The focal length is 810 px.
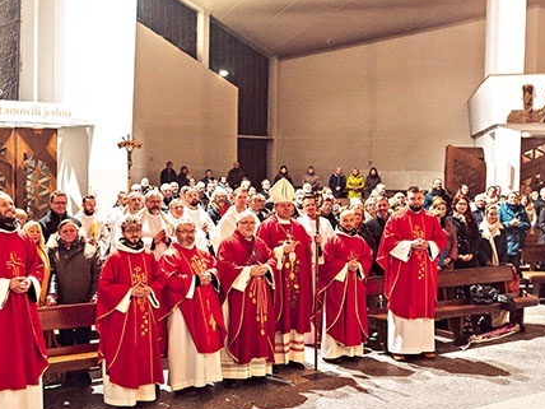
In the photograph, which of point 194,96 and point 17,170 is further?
point 194,96

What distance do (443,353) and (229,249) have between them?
2.84 m

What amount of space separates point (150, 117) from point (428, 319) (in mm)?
14049

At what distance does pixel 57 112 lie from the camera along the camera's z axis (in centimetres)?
1500

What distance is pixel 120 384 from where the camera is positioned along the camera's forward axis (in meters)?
6.40

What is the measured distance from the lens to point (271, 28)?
77.8ft

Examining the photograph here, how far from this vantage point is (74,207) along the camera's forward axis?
1548 centimetres

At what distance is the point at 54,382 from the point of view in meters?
7.20

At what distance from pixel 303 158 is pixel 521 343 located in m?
17.2

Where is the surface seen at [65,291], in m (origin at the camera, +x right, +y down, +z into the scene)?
(-1.83, 0.77, 7.13)

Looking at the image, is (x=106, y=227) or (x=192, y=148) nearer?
(x=106, y=227)

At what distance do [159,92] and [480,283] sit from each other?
13.5 m

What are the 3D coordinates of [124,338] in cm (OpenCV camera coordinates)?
(-118, 106, 638)

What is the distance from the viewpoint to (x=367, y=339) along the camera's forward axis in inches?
331

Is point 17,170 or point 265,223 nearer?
point 265,223

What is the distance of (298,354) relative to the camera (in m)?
7.88

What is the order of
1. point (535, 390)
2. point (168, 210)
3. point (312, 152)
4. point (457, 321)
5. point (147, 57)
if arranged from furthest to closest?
1. point (312, 152)
2. point (147, 57)
3. point (168, 210)
4. point (457, 321)
5. point (535, 390)

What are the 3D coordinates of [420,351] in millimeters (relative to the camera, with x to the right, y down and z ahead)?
(1531, 1512, 8331)

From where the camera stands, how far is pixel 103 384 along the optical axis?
261 inches

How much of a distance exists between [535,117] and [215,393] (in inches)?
459

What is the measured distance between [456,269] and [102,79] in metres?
8.44

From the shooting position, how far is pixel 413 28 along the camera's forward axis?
23.7 m

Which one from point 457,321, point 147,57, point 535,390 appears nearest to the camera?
point 535,390
